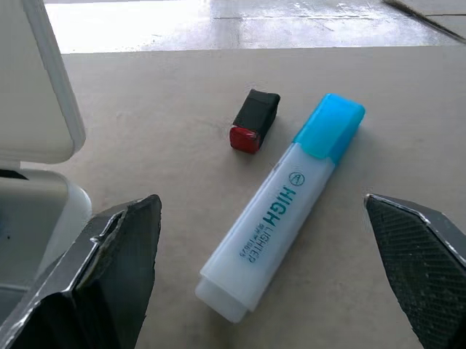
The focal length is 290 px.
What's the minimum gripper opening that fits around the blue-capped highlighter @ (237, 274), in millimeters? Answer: Maybe 24 millimeters.
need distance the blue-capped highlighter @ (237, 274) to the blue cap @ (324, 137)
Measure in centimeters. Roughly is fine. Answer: 8 centimeters
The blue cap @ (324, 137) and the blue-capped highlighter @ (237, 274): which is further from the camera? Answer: I'd go with the blue cap.
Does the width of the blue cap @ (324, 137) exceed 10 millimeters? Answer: Yes
